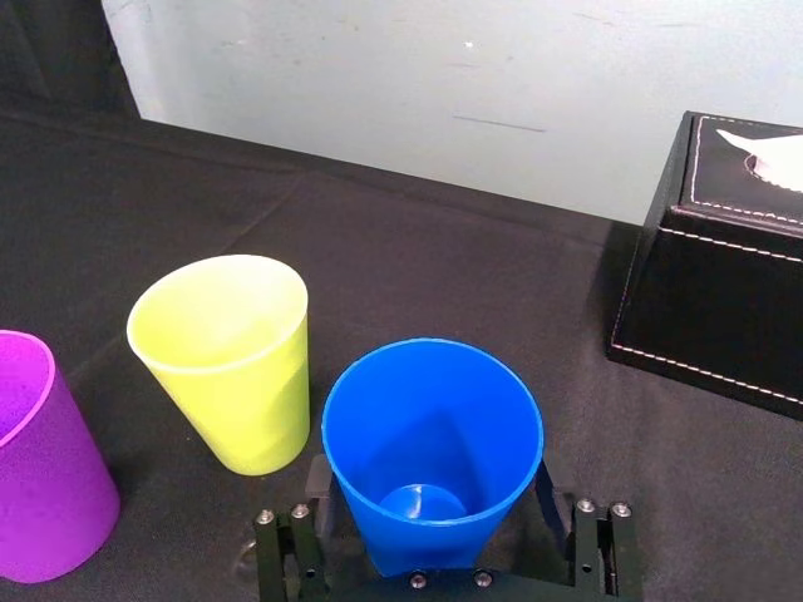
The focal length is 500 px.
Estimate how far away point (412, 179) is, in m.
0.421
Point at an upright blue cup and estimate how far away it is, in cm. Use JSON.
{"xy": [433, 428], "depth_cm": 18.2}
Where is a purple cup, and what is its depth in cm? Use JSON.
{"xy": [31, 465], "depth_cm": 14.8}
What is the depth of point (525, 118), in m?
0.612
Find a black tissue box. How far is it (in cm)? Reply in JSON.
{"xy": [722, 269], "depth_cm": 21.2}
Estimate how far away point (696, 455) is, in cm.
22.8
